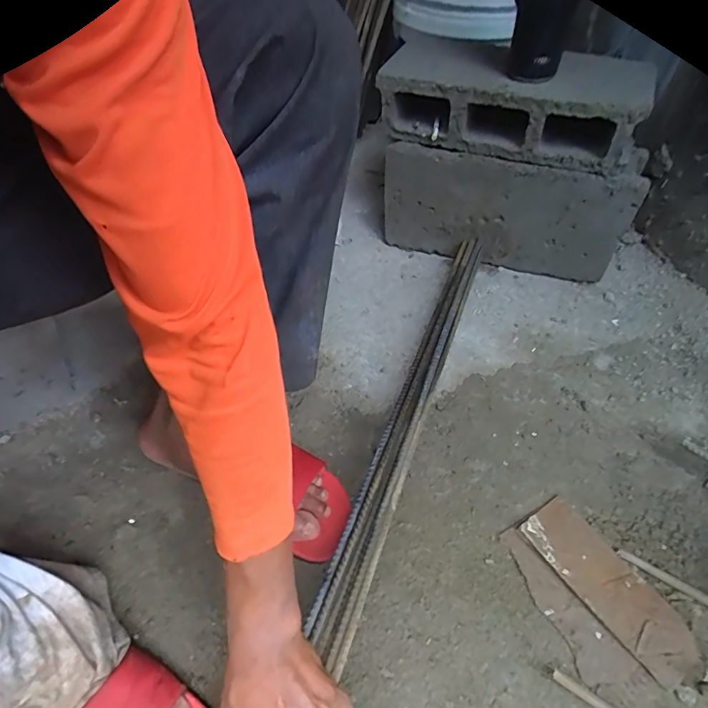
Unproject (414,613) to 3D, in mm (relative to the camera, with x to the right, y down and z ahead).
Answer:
(66, 285, 496)

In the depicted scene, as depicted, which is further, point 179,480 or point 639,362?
point 639,362

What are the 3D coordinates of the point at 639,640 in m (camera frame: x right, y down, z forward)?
(0.300, 0.300, 0.474)

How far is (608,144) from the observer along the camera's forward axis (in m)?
0.722

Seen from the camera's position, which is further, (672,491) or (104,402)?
(104,402)

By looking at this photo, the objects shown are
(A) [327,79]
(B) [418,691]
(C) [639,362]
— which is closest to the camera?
(A) [327,79]

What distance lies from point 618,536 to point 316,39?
60.9 centimetres

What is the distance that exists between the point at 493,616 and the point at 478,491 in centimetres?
14.5

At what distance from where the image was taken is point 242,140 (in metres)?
0.292

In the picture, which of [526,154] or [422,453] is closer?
[422,453]

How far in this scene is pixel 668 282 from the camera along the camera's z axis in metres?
0.802

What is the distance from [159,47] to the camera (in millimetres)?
196

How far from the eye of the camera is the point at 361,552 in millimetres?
474

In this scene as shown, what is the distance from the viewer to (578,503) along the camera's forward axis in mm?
578

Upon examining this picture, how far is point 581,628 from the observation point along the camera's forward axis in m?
0.487

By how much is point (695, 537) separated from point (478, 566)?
267 millimetres

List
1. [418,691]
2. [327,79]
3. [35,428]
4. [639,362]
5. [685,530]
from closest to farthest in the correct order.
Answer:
[327,79] < [418,691] < [685,530] < [35,428] < [639,362]

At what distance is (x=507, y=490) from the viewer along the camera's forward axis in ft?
1.934

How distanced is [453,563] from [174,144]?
511 mm

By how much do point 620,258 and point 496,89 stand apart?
387 millimetres

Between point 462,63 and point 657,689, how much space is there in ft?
2.893

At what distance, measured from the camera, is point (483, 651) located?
1.560ft

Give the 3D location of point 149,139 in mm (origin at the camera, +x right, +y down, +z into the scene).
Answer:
(-99, -104, 219)
